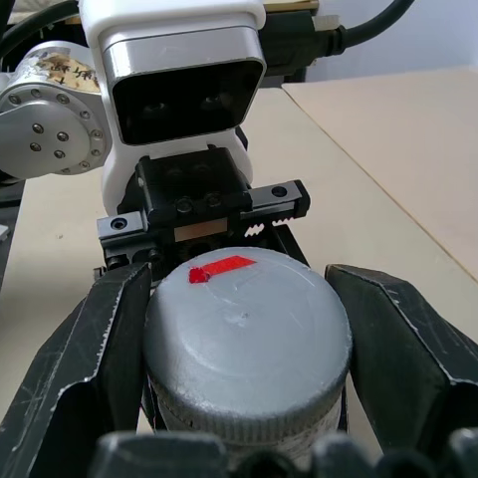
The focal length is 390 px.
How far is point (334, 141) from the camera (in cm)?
51.9
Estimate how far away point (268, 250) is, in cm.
10.8
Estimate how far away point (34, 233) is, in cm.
37.3
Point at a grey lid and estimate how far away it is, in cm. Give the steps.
Pixel: (248, 348)
Opposite edges: (144, 345), (351, 345)
Size in pixels = 351 - 144 = 207 px
Actual size ≈ 4.3 cm
Depth = focal length · actual size / size in pixels = 390 · 4.3 / 207 = 8.1 cm
